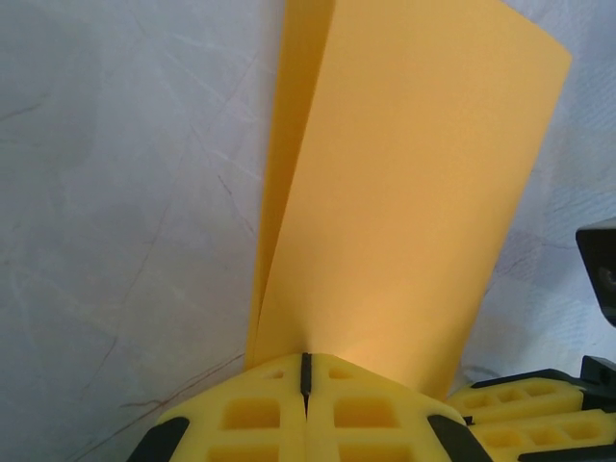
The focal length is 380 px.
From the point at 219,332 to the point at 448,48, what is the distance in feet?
0.277

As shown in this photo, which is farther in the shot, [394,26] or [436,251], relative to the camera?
[436,251]

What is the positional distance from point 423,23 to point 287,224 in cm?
5.5

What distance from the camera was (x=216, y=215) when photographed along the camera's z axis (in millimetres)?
68

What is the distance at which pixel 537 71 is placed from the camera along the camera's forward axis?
12.1 centimetres

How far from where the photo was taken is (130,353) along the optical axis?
0.065 meters

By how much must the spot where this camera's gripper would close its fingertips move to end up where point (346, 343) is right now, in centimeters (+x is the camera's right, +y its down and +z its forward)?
(1.1, -0.5, 0.8)

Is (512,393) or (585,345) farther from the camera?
(585,345)

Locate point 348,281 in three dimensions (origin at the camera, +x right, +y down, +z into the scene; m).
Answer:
(0.012, 0.012, 0.094)

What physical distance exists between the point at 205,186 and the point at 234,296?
0.023 meters

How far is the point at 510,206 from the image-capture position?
0.138 meters

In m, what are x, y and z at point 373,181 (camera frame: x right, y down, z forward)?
(0.017, -0.012, 0.089)

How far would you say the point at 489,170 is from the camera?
121 mm

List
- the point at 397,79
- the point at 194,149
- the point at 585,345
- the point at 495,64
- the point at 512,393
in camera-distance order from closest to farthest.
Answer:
the point at 194,149, the point at 397,79, the point at 495,64, the point at 512,393, the point at 585,345

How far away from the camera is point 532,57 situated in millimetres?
116

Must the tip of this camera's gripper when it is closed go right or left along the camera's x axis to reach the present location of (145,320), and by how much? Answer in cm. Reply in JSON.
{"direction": "left", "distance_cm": 2.8}

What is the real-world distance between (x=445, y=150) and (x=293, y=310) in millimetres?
60

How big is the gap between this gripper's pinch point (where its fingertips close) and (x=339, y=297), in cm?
2.1

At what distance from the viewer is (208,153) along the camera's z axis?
64 millimetres

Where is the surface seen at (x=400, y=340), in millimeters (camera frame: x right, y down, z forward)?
(31, 34, 117)

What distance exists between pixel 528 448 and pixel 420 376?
1.42 inches

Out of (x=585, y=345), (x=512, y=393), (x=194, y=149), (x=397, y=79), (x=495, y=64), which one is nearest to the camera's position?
(x=194, y=149)

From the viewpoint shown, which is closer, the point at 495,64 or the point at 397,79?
the point at 397,79

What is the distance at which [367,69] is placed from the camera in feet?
0.256

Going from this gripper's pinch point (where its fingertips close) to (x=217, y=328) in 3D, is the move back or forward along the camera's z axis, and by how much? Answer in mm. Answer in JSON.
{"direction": "back", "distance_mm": 18}

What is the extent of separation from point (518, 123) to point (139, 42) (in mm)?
117

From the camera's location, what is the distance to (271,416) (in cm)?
7.1
